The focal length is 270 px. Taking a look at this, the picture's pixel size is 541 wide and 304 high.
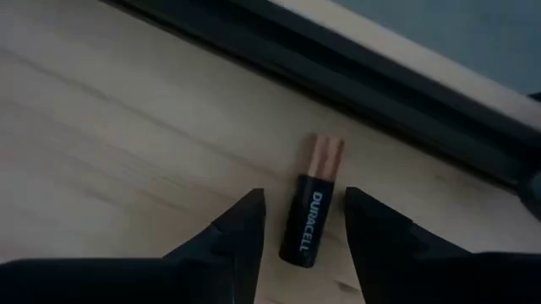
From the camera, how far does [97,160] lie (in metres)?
0.108

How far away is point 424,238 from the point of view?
2.57 inches

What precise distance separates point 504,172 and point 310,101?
0.248ft

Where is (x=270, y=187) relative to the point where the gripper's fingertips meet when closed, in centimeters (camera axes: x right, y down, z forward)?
(-1.2, -0.5, 0.1)

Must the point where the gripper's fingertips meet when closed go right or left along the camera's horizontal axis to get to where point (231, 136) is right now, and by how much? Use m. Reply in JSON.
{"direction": "left", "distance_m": 0.027}

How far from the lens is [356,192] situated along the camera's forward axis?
0.099m

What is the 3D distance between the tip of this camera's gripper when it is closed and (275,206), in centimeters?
1.0

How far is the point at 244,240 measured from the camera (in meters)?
0.070

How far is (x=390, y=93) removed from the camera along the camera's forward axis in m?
0.097

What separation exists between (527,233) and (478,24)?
9.0cm

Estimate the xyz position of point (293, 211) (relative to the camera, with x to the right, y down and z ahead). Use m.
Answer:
(0.008, 0.022, 0.106)

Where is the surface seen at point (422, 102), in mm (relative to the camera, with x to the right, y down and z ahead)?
(52, -18, 96)

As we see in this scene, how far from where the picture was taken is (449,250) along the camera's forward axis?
0.060 m

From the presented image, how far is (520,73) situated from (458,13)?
0.120 feet

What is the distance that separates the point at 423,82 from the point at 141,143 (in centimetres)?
10.7

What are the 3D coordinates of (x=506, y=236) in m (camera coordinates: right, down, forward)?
(0.096, 0.034, 0.112)

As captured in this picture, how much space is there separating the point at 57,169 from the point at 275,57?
96 mm

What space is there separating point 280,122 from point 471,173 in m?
0.082

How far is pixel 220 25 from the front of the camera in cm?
9.8

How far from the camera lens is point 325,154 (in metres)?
0.105

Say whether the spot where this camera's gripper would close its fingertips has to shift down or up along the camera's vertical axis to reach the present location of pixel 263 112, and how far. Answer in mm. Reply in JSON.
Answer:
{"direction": "up", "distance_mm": 35}

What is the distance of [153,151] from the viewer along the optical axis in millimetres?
109
